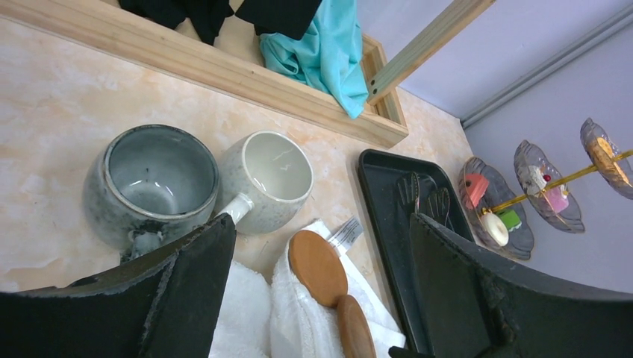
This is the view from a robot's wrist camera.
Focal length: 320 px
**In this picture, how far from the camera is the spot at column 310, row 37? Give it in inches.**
17.9

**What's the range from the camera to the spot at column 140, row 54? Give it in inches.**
14.0

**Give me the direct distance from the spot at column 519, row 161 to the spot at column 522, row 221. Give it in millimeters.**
187

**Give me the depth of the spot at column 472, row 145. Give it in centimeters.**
90.4

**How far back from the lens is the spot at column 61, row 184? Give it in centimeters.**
26.9

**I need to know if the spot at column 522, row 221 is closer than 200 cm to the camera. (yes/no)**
yes

